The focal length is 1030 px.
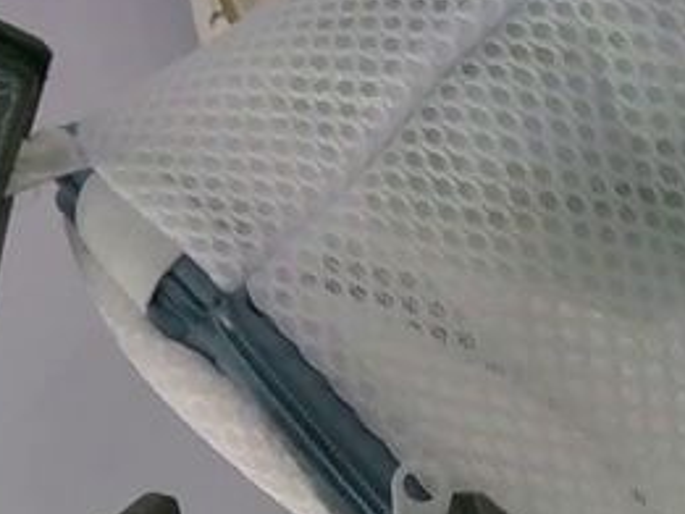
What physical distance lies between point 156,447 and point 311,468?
620mm

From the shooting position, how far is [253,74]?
0.543 feet

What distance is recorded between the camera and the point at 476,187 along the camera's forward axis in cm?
15.5

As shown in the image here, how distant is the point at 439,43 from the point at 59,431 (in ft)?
2.074

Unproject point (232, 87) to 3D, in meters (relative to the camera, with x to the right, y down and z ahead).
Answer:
(-0.017, -0.026, 0.167)

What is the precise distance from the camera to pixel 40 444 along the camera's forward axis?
723mm

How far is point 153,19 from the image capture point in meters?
0.721

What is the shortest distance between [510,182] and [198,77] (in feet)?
0.184

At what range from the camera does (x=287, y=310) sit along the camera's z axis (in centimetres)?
15.9

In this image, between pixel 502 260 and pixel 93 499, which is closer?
pixel 502 260

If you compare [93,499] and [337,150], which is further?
[93,499]

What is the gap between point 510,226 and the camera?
0.155 metres

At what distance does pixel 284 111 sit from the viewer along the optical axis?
16.1 cm

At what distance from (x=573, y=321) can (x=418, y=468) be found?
3.2 centimetres

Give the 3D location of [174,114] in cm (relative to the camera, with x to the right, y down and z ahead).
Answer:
(-2.8, -2.3, 17.3)

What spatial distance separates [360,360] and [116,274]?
0.046 metres

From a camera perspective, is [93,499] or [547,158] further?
[93,499]

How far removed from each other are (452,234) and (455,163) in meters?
0.011

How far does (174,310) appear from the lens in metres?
0.170

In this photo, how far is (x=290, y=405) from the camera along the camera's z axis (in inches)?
6.18

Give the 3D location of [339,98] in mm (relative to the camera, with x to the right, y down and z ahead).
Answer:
(0, -23, 157)
